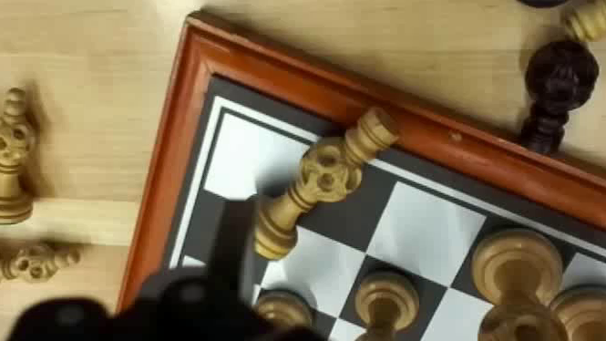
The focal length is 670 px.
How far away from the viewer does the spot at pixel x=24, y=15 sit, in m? 0.318 m
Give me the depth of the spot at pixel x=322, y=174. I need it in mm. 265 mm
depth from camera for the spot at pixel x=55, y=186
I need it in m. 0.356 m
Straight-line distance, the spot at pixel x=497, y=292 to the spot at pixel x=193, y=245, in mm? 143 mm
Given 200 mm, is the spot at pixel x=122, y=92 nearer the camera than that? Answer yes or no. No
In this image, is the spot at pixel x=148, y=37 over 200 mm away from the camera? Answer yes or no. Yes
